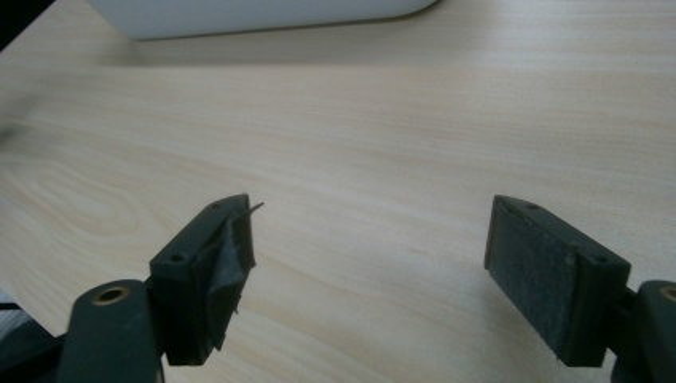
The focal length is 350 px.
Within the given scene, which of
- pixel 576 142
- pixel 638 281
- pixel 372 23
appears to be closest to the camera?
pixel 638 281

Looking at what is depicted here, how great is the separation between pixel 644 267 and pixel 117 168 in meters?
0.268

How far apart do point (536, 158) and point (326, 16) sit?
5.76 inches

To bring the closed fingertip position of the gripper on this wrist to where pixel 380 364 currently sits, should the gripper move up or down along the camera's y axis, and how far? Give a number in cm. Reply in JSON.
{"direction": "down", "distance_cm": 5.3}

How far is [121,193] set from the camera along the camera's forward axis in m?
0.209

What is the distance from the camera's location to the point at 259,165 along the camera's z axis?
18.3 centimetres

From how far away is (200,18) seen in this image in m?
0.250

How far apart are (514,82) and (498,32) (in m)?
0.035

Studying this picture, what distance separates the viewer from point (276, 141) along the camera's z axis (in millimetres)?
187

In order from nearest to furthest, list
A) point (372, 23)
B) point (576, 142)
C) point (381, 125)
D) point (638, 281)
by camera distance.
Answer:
point (638, 281) < point (576, 142) < point (381, 125) < point (372, 23)

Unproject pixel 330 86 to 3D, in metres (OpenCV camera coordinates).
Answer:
(-0.004, -0.058, 0.194)

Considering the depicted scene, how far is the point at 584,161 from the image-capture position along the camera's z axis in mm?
129

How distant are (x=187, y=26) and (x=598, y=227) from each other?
0.288 m

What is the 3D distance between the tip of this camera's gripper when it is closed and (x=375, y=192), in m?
0.041

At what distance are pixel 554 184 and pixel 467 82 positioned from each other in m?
0.064

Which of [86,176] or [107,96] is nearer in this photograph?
[86,176]

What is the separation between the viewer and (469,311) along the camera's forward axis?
0.117m

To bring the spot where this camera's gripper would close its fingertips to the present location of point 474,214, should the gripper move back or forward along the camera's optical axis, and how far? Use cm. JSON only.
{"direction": "forward", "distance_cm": 2.0}

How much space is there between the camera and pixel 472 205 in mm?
135

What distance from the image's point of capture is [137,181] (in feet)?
0.691

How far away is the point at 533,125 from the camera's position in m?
0.142

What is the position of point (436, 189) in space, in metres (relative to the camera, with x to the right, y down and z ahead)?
(0.041, -0.001, 0.143)

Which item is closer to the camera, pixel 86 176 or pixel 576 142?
pixel 576 142

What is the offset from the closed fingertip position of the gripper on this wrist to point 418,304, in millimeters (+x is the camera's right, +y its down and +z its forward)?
(20, 34, 11)

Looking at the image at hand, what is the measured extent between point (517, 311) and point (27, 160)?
345 millimetres

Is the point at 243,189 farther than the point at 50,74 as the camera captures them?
No

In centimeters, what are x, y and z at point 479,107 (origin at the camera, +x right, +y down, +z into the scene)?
(6.3, -3.7, 15.5)
